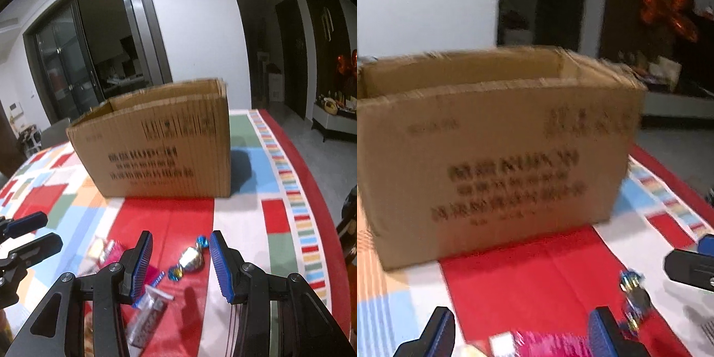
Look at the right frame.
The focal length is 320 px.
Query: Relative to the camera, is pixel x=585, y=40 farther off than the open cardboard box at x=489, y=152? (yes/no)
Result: Yes.
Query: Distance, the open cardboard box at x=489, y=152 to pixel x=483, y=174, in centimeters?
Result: Roughly 1.8 cm.
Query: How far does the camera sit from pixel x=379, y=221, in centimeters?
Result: Roughly 21.2 cm.
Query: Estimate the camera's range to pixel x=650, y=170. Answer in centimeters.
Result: Roughly 44.0 cm.
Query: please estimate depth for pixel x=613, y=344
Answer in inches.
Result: Roughly 3.4 in.
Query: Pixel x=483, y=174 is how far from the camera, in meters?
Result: Roughly 0.230 m.
